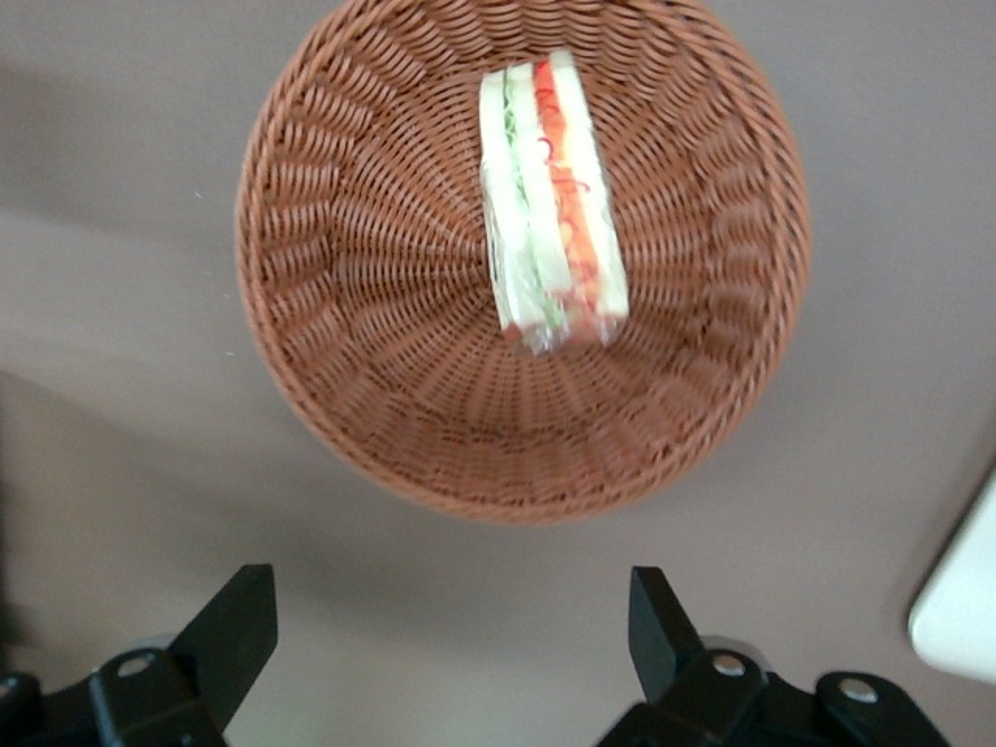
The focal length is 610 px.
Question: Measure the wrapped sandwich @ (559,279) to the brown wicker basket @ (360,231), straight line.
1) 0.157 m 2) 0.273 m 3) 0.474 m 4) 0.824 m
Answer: 1

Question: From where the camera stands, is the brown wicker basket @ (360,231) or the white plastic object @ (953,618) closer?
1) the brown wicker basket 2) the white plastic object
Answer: 1

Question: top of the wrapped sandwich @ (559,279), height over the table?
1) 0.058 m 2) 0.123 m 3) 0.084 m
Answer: 2

